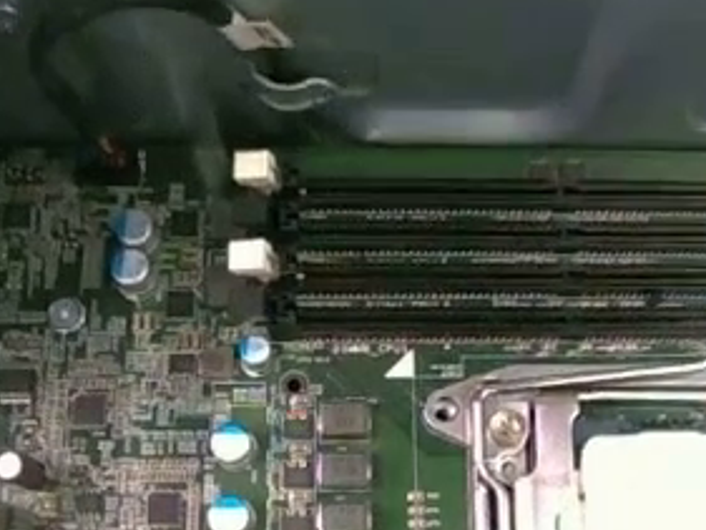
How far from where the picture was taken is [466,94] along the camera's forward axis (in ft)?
0.732

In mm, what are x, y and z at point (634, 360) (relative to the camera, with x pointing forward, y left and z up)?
(219, -63, -21)

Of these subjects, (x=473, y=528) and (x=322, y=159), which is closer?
(x=473, y=528)

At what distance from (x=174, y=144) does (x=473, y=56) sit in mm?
74

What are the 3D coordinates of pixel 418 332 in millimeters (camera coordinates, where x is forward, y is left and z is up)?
(220, -15, -15)

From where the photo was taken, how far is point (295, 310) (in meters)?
0.210

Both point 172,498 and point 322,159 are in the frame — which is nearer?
point 172,498

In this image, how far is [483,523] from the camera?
0.672 ft

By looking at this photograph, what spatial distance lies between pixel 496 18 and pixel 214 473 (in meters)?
0.110

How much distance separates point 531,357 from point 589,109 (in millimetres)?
58

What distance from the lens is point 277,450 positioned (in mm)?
213

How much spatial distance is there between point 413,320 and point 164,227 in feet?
0.198

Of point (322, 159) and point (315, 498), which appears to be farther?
point (322, 159)

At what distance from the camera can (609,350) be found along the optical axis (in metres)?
0.220

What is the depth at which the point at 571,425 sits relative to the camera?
20.8 cm

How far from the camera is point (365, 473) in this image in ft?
0.672

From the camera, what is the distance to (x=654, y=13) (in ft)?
0.621

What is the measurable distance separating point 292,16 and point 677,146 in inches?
4.02

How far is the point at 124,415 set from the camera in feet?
0.708

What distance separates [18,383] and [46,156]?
5.3 cm

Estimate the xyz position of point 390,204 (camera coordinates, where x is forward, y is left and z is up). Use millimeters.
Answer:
(229, -9, 14)
